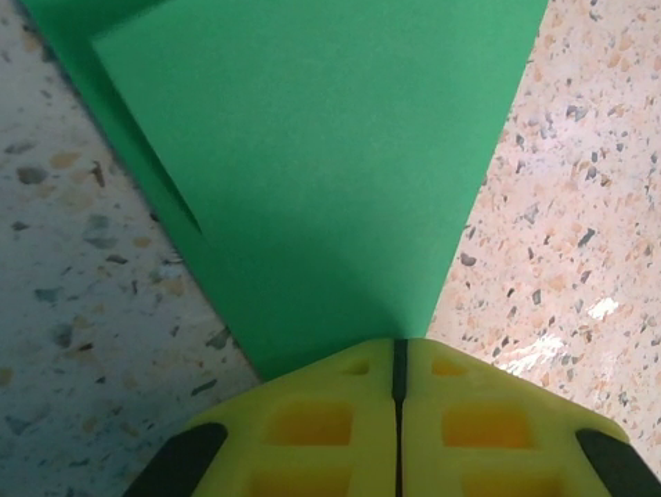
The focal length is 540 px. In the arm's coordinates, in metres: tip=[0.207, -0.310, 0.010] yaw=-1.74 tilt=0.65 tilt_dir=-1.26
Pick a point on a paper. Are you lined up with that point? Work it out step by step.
Paper: at (324, 115)
Spot straight below the gripper: (393, 362)
Offset right in the picture ≈ -0.013 m
Offset up in the picture ≈ 0.044 m
Picture right, in the arm's axes = (cos(yaw), sin(yaw)) = (cos(-1.74), sin(-1.74)) = (-0.168, -0.986)
Picture up, in the arm's axes = (-sin(yaw), cos(yaw)) = (0.986, -0.168)
Move = offset right × picture right + offset up × picture up = -0.013 × (-0.168, -0.986) + 0.044 × (0.986, -0.168) = (0.046, 0.005) m
New position = tip + move = (0.207, -0.310) + (0.046, 0.005) = (0.253, -0.305) m
Length of the move = √(0.046² + 0.005²) = 0.046 m
Lined up (within 0.02 m)? 0.046 ≥ 0.02, so no
